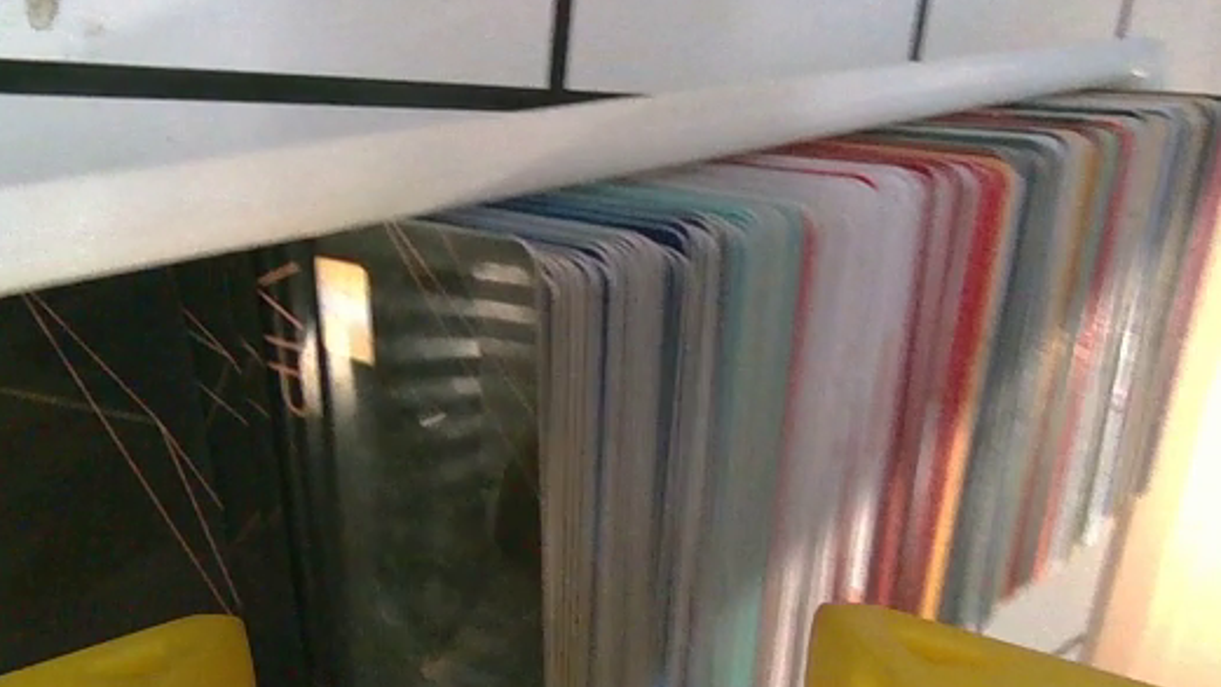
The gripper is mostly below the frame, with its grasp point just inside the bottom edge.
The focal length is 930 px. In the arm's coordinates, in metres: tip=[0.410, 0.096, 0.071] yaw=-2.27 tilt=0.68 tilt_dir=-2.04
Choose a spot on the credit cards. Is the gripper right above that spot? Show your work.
Credit cards: pixel (762, 446)
Going straight down, the gripper lands at: (500, 638)
Gap right in the picture ≈ 0.035 m
Gap up in the picture ≈ 0.013 m
Picture right, in the arm's axes = (cos(yaw), sin(yaw)) = (cos(-2.27), sin(-2.27)) = (-0.644, -0.765)
Picture up, in the arm's axes = (-sin(yaw), cos(yaw)) = (0.765, -0.644)
Move = gap right * picture right + gap up * picture up = 0.035 * (-0.644, -0.765) + 0.013 * (0.765, -0.644) = (-0.013, -0.035) m
Goal = tip + move = (0.410, 0.096) + (-0.013, -0.035) = (0.397, 0.061) m
Distance to move = sqrt((-0.013)^2 + (-0.035)^2) = 0.037 m
Lined up (within 0.02 m)? 0.037 >= 0.02, so no
